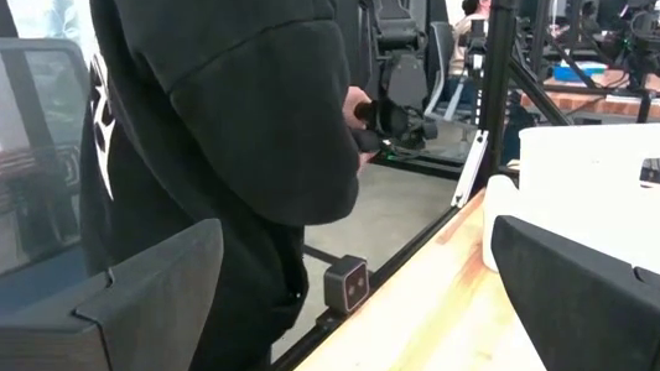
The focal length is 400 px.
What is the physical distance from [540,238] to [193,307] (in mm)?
81

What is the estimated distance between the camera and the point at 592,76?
1729mm

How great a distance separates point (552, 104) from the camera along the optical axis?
640 mm

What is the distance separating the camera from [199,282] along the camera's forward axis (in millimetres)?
92

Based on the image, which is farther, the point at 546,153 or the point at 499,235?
the point at 546,153

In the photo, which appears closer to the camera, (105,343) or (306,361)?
(105,343)

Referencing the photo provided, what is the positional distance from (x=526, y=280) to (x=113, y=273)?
0.301ft

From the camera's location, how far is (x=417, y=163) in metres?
0.846

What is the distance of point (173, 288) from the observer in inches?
3.15

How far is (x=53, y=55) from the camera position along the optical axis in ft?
3.563

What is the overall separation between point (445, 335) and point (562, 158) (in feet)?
0.674

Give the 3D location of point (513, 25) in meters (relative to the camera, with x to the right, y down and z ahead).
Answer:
(0.295, -0.258, 0.642)

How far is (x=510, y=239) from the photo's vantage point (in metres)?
0.107

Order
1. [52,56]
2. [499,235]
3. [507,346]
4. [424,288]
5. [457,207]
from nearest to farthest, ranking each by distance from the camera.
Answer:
[499,235], [507,346], [424,288], [457,207], [52,56]

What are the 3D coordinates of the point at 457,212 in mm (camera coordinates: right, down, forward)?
(208, 43, 661)

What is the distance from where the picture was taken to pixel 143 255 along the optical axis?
83mm

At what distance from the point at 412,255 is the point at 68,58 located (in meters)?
1.104

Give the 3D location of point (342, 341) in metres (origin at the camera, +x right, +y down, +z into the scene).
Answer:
(0.012, 0.155, 0.406)

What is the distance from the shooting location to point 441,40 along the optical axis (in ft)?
8.559

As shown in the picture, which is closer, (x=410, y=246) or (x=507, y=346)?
(x=507, y=346)

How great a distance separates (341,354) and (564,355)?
0.331m

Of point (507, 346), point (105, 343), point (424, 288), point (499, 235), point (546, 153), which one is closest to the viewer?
point (105, 343)

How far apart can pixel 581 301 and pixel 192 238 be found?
3.29 inches
